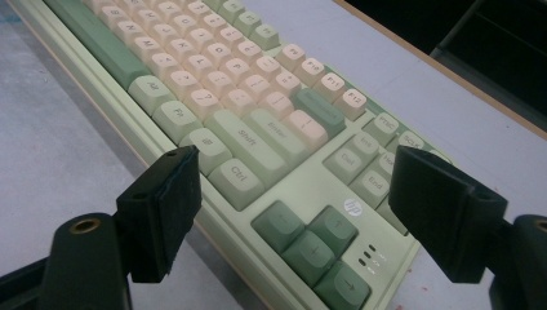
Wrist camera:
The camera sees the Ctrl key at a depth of 5.2 inches.
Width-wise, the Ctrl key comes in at 0.9 inches.
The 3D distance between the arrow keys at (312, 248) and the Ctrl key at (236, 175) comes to 1.9 inches.
